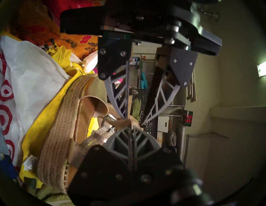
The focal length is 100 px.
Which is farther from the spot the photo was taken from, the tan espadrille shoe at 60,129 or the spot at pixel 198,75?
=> The farther one is the spot at pixel 198,75.
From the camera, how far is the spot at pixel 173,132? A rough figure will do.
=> Depth: 217 cm.
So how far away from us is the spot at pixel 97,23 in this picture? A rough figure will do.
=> 7 cm or so.
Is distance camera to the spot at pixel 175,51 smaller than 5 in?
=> Yes
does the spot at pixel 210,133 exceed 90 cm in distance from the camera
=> Yes
